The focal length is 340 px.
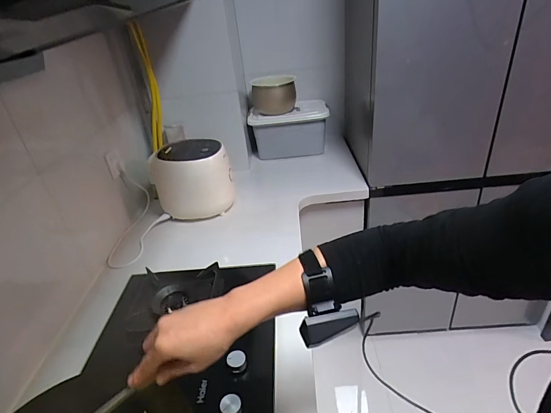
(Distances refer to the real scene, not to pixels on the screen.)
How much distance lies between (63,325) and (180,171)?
24.49 inches

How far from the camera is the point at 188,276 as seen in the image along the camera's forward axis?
927 millimetres

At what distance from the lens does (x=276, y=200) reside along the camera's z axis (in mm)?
1542

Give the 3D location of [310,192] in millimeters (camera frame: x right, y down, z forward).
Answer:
(168, -65, 1630)

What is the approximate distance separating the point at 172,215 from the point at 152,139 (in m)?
0.35

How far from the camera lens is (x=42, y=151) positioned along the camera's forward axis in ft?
4.61

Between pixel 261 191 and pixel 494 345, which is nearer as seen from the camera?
pixel 261 191

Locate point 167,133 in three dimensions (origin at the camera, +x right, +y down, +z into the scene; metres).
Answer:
(-0.443, -0.299, 1.408)

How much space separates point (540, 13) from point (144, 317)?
144.4cm

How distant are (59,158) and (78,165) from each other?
74 millimetres

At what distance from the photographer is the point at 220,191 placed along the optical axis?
49.93 inches

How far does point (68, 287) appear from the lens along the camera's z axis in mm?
1086

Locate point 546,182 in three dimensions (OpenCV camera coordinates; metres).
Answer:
(0.220, -0.020, 0.279)

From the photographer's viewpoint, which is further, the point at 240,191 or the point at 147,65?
the point at 240,191

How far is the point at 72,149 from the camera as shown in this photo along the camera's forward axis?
4.628 feet

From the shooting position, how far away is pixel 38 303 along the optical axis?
1.06 m

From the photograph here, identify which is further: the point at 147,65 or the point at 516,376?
the point at 147,65

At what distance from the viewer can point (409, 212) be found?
143.8cm

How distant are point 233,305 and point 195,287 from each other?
1.750 feet

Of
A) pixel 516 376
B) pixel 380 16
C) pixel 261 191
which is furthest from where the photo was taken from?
pixel 261 191

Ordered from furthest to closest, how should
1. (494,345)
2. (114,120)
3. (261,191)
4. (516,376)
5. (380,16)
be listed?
(494,345) → (261,191) → (114,120) → (380,16) → (516,376)

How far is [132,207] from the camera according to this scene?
1.40 m

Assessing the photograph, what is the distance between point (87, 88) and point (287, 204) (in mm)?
891
